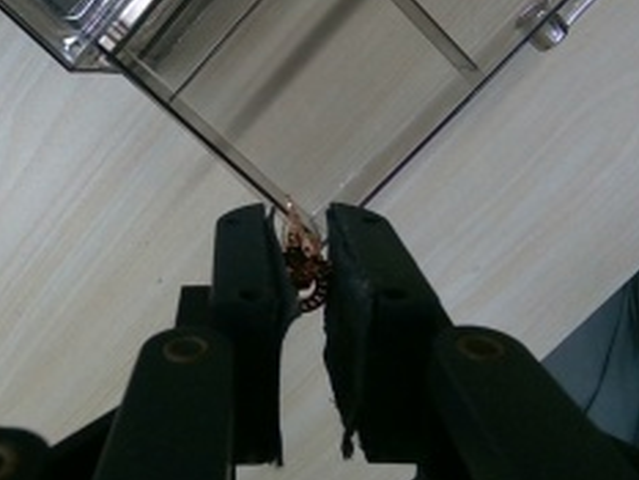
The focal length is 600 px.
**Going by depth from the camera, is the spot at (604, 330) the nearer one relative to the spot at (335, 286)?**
Nope.

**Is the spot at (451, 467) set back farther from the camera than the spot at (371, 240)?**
Nope.

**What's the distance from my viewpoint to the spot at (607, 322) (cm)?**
The depth of the spot at (607, 322) is 38.8 centimetres.

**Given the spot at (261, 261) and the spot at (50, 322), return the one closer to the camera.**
Comparing the spot at (261, 261) and the spot at (50, 322), the smaller distance from the camera belongs to the spot at (261, 261).

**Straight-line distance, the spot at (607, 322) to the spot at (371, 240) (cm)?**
The real-world distance between the spot at (607, 322) and the spot at (371, 240) is approximately 33.8 centimetres.

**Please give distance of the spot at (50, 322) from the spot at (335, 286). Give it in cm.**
As the crow flies, the spot at (50, 322) to the spot at (335, 286) is 22.8 centimetres.

